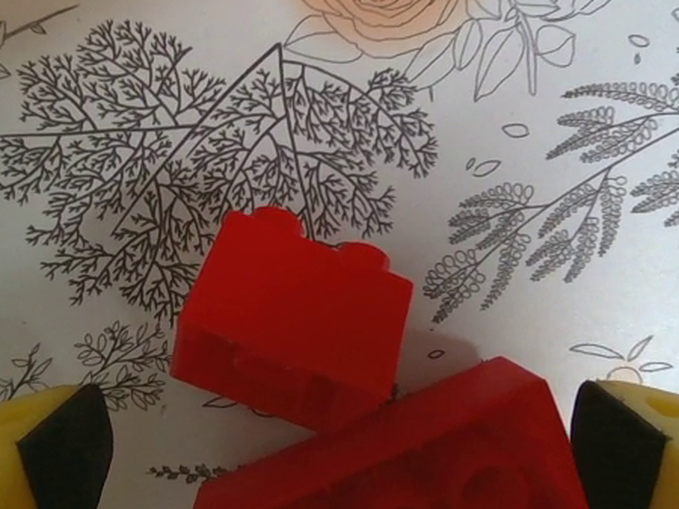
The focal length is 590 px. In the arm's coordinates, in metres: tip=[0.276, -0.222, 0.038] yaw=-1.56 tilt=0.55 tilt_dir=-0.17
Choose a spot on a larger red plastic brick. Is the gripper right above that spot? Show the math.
Larger red plastic brick: at (400, 490)
Going straight down, the gripper lands at: (337, 403)
Gap right in the image ≈ 0.010 m
Gap up in the image ≈ -0.014 m
Image right, in the arm's axes = (cos(yaw), sin(yaw)) = (cos(-1.56), sin(-1.56)) = (0.011, -1.000)
Image up, in the arm's axes = (-sin(yaw), cos(yaw)) = (1.000, 0.011)
Move = gap right · image right + gap up · image up = 0.010 · (0.011, -1.000) + (-0.014) · (1.000, 0.011) = (-0.014, -0.010) m
Target = tip + move = (0.276, -0.222) + (-0.014, -0.010) = (0.262, -0.232) m
Distance to move = √((-0.014)² + (-0.010)²) = 0.017 m
Lined up (within 0.02 m)? 0.017 < 0.02, so yes
